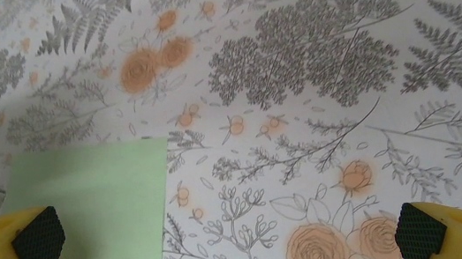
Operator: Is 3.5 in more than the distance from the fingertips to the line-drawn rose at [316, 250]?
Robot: No
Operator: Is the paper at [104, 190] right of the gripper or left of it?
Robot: Left
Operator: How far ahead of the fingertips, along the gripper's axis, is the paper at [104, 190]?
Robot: 6.6 in
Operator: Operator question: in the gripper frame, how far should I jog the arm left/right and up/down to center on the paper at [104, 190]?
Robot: 4.2 in to the left and 5.4 in down
